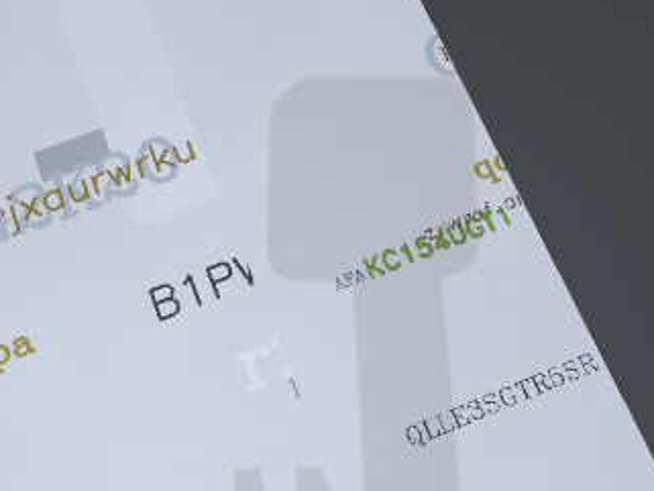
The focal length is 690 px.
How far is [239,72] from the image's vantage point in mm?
171

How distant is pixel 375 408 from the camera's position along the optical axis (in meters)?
0.154

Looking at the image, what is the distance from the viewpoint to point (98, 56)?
0.168 m

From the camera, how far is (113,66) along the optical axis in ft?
0.551

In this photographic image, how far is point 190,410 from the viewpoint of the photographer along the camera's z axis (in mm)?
150

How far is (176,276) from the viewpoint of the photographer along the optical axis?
0.157 m

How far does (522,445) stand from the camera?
15.6 centimetres

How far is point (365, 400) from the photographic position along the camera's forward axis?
154 mm

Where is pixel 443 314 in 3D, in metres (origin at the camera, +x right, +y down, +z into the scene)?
(0.026, 0.016, 0.161)

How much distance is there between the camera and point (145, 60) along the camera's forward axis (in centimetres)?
16.9
